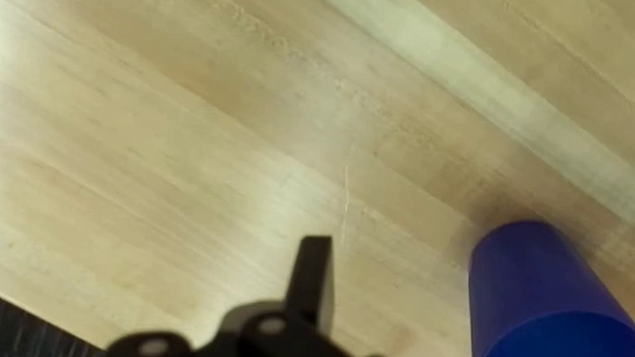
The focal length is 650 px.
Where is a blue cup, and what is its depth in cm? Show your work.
Location: (528, 273)
Opposite edges: (470, 318), (626, 312)
Span in pixels = √((626 - 470)² + (318 - 312)²) = 156 px
Real span ≈ 7.2 cm
Depth = focal length × real span / span in pixels = 650 × 7.2 / 156 = 30.0 cm
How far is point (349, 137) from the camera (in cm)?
34.3
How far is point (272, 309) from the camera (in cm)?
11.8
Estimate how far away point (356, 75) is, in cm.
32.8
